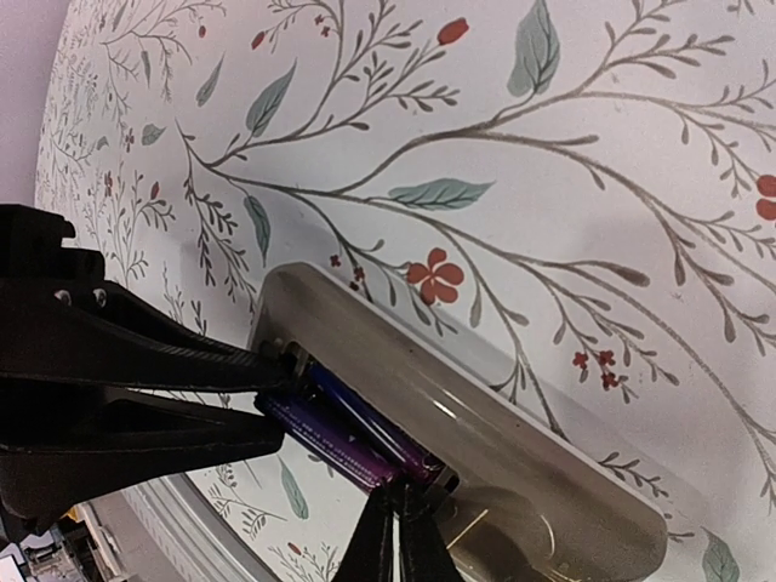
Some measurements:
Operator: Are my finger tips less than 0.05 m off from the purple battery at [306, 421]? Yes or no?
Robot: Yes
